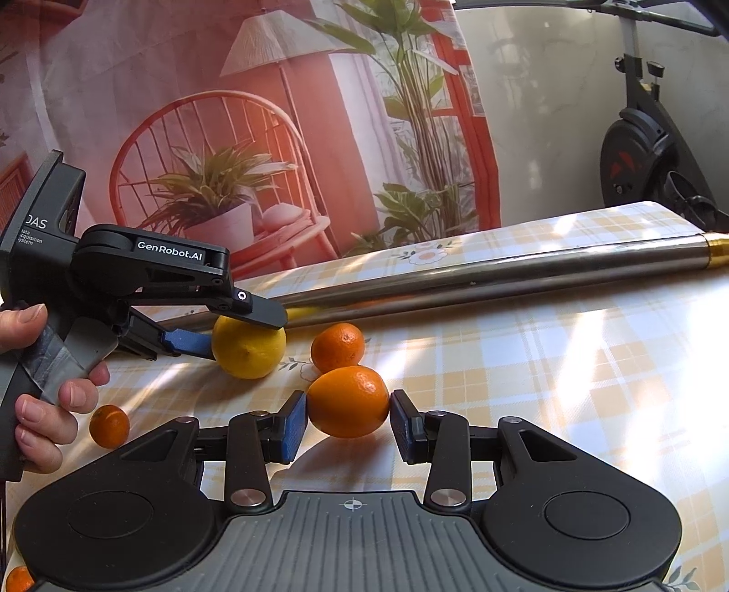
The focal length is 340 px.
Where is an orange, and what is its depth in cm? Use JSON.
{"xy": [347, 401], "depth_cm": 13.1}
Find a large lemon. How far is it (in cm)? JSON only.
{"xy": [249, 352], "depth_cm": 21.7}
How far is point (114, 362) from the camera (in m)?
0.353
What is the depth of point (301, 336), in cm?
27.2
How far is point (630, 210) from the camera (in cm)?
28.7
